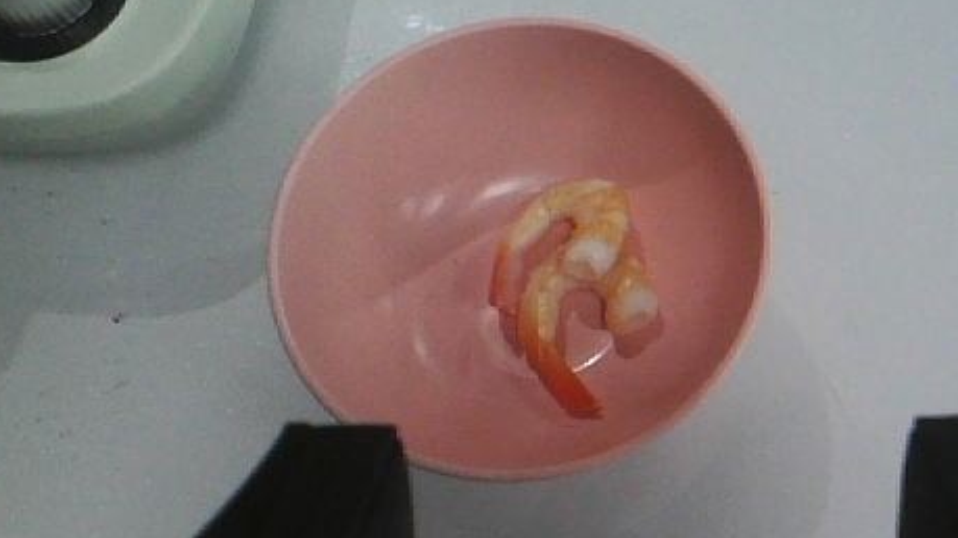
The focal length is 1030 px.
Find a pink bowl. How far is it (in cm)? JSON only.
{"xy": [405, 184], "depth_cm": 31.8}
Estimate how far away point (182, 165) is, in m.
0.36
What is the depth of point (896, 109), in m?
0.36
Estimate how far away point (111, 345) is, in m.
0.33
